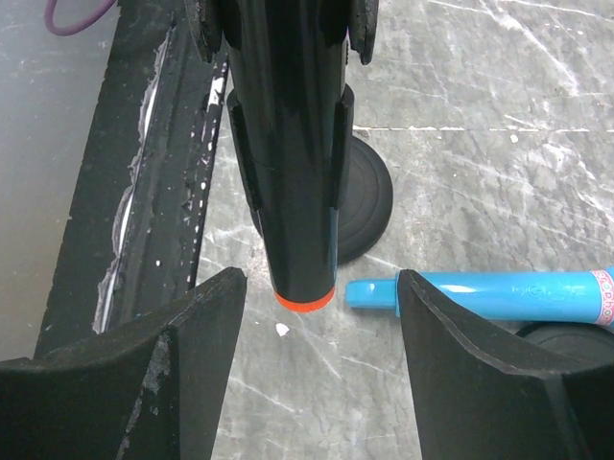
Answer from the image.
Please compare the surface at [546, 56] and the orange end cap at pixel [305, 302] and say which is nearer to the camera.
the orange end cap at pixel [305, 302]
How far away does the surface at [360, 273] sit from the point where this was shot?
32.0 cm
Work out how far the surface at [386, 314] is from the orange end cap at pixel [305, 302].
12.6 cm
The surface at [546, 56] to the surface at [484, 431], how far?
39.4 cm
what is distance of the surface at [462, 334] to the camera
8.5 cm
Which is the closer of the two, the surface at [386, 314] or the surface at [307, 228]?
the surface at [307, 228]
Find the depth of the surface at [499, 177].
32.7 cm
